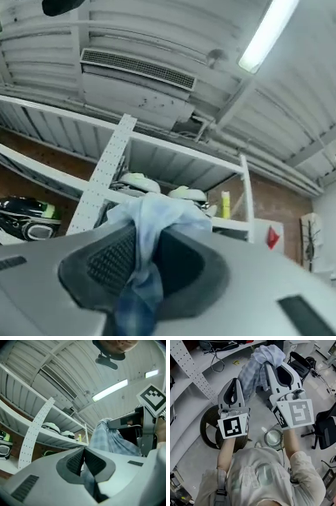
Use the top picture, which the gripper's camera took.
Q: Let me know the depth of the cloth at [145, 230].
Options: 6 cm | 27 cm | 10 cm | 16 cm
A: 10 cm
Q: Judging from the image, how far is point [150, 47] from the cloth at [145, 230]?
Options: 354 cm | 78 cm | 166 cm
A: 166 cm
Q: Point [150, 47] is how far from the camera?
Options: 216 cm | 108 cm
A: 108 cm
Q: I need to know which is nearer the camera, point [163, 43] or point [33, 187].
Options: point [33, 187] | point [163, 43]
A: point [33, 187]
